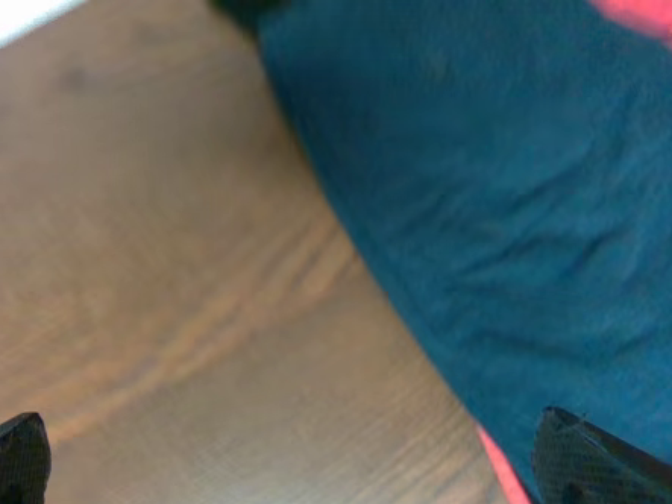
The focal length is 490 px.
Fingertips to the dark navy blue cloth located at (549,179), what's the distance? 32.5 centimetres
